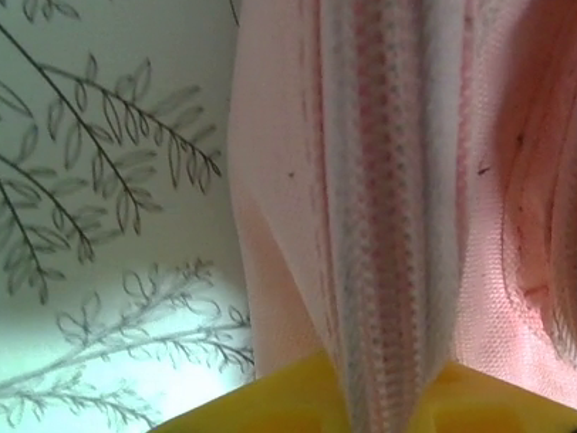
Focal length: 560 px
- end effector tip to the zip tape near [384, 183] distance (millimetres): 45
